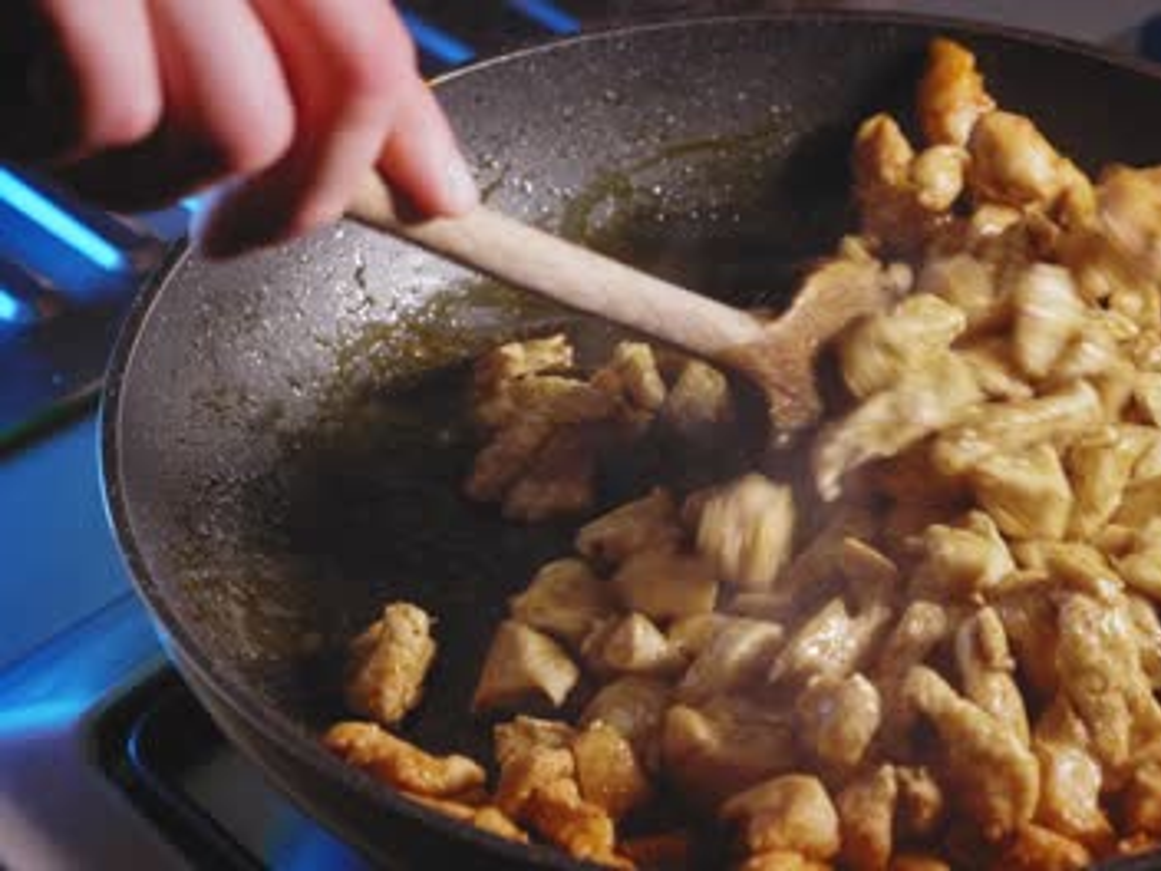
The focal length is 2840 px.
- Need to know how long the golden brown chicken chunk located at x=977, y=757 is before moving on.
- End to end, the golden brown chicken chunk located at x=977, y=757 spans about 1.4 inches.
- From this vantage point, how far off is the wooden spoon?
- Along the camera's viewing axis, the wooden spoon is 23.6 inches out.
